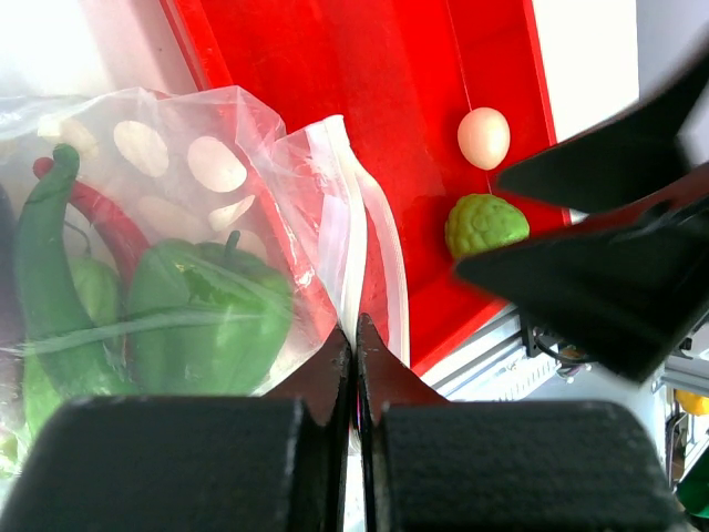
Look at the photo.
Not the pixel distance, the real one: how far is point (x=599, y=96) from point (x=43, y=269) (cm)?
63.9

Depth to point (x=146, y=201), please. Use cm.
27.4

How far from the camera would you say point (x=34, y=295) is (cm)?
23.0

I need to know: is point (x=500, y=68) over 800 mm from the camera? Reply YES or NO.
NO

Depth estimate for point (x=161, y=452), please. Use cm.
3.3

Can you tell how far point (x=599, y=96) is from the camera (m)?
0.573

